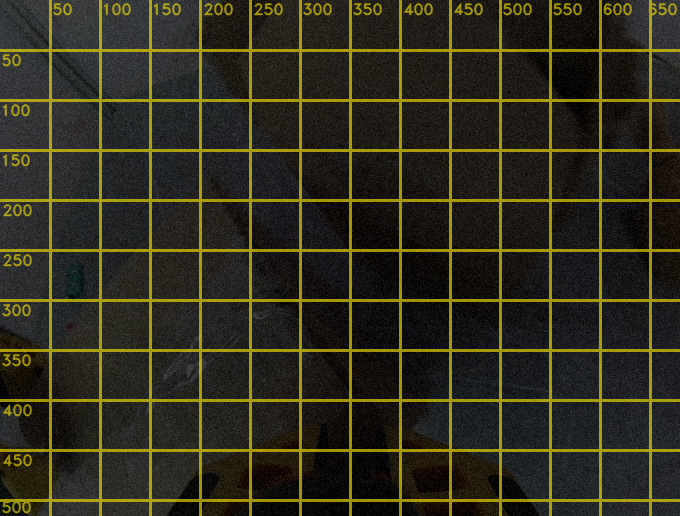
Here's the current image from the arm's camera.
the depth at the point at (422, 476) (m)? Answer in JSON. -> {"estimate_m": 0.068}
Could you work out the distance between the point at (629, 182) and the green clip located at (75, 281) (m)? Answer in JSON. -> {"estimate_m": 0.669}
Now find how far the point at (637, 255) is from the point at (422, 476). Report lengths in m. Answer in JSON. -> {"estimate_m": 0.282}
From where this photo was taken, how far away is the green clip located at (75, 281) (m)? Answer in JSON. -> {"estimate_m": 0.383}
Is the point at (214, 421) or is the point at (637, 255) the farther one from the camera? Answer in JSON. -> {"estimate": "point at (637, 255)"}
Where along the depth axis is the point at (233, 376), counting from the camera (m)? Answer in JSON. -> {"estimate_m": 0.107}
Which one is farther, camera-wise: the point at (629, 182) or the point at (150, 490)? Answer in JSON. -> {"estimate": "point at (629, 182)"}
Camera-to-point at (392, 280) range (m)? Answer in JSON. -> {"estimate_m": 0.280}
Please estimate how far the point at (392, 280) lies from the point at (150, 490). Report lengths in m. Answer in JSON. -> {"estimate_m": 0.225}
